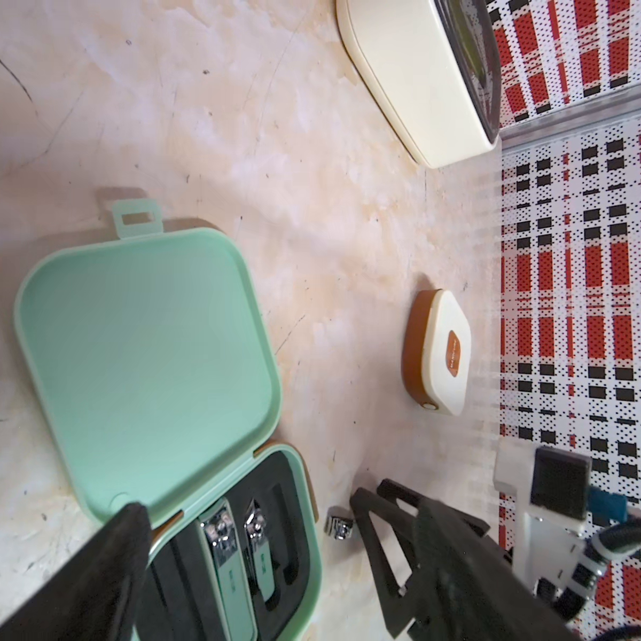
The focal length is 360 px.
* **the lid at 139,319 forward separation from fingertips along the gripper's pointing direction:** 2.9 inches
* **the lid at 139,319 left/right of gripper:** Left
